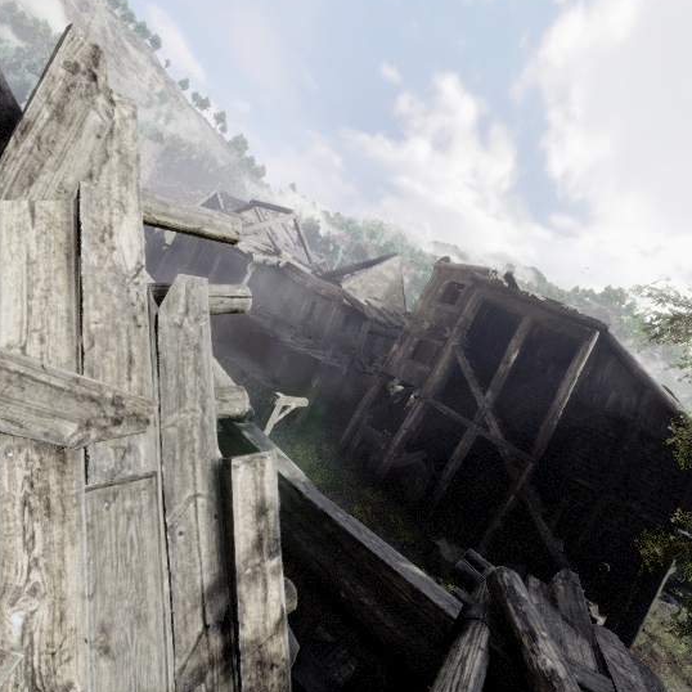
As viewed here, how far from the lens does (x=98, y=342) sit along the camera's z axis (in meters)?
2.47

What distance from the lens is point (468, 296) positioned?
1720 cm

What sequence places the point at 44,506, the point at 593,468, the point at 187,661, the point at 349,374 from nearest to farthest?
1. the point at 44,506
2. the point at 187,661
3. the point at 593,468
4. the point at 349,374

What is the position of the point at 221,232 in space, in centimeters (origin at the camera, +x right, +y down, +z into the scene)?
(-99, -92, 333)

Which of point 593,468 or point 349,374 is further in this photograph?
point 349,374

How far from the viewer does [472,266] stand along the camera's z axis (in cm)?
1719

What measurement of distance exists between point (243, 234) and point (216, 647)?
2669 cm

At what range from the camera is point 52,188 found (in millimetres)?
2444

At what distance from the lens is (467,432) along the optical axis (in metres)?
16.1

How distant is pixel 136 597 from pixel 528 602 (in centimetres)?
434

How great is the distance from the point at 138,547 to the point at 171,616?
47 cm

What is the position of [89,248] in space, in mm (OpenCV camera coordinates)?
(-1523, -582, 2506)

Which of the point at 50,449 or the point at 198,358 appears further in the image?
the point at 198,358

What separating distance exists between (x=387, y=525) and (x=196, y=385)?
1412 centimetres

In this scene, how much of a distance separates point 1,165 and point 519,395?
18.1 m

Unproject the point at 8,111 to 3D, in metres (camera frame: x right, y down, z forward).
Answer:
(-1.95, -1.36, 2.44)

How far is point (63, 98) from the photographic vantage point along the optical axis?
7.87 ft

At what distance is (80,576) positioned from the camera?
2.22 meters

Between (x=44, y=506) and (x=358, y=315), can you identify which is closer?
(x=44, y=506)

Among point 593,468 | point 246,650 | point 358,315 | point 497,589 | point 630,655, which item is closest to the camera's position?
point 246,650

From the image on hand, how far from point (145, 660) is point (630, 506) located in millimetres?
17303

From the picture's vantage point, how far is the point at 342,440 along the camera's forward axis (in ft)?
61.3

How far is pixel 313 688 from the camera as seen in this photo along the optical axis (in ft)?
18.3
